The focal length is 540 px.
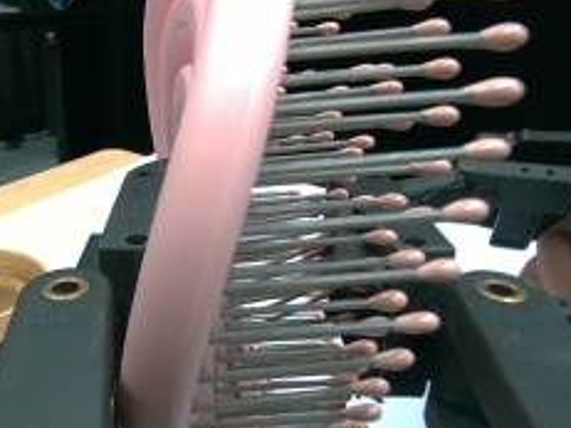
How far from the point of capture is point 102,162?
2.205 feet

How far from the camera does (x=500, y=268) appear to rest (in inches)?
19.33

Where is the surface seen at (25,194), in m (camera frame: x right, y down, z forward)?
(-0.284, -0.022, 0.557)

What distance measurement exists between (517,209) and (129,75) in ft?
4.451

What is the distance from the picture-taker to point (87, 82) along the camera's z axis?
1438 millimetres

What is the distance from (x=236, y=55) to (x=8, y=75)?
2.504 metres

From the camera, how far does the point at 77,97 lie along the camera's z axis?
4.712ft

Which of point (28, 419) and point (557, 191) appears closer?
point (28, 419)

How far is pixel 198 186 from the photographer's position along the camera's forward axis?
61mm

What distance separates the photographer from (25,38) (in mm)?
2205

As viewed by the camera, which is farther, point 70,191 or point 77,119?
point 77,119

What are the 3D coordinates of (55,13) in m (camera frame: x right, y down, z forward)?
(-0.578, -0.504, 1.295)

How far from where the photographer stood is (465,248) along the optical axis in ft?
1.704

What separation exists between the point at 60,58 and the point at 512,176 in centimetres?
137.5

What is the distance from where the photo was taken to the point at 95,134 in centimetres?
151.6

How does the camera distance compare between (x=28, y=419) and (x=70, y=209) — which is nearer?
(x=28, y=419)

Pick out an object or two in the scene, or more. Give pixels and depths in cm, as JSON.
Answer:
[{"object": "hairbrush", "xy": [206, 214], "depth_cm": 6.1}]
